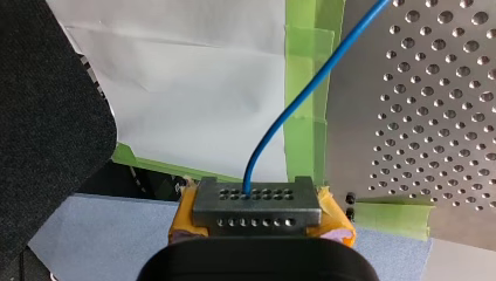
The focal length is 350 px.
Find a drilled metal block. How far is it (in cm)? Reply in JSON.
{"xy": [277, 211], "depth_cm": 12.0}
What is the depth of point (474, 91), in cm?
26.1
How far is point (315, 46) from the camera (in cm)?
28.0
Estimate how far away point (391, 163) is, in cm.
34.0
